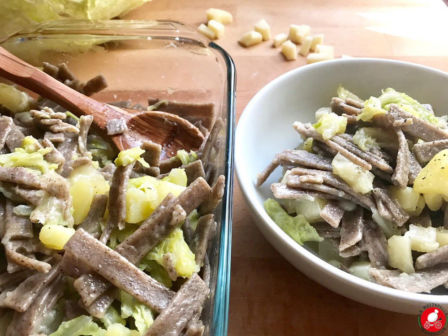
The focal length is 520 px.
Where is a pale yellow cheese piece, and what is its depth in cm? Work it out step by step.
Location: (318, 57)
Edge pixels: (306, 58), (333, 56)
Size in pixels = sqrt((333 - 306)^2 + (58 - 56)^2) = 27 px
Physical size: about 2.1 cm
Depth = focal length * physical size / size in pixels = 520 * 2.1 / 27 = 40.4 cm
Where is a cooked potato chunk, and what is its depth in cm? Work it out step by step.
Location: (85, 189)
Edge pixels: (75, 224), (91, 164)
Size in pixels = sqrt((91 - 75)^2 + (224 - 164)^2) = 62 px
Physical size: about 3.2 cm
Depth = focal length * physical size / size in pixels = 520 * 3.2 / 62 = 26.8 cm
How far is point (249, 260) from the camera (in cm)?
29.8
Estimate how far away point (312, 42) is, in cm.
42.0
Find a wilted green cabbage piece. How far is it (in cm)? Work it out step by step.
Location: (401, 102)
Edge pixels: (364, 102), (446, 122)
Size in pixels = sqrt((446 - 364)^2 + (122 - 102)^2) = 84 px
Physical size: about 4.9 cm
Depth = focal length * physical size / size in pixels = 520 * 4.9 / 84 = 30.3 cm
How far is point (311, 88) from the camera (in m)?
0.34
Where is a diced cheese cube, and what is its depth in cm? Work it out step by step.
Location: (400, 253)
Edge pixels: (394, 235), (407, 273)
Size in pixels = sqrt((407 - 394)^2 + (273 - 235)^2) = 40 px
Physical size: about 2.0 cm
Depth = focal length * physical size / size in pixels = 520 * 2.0 / 40 = 26.0 cm
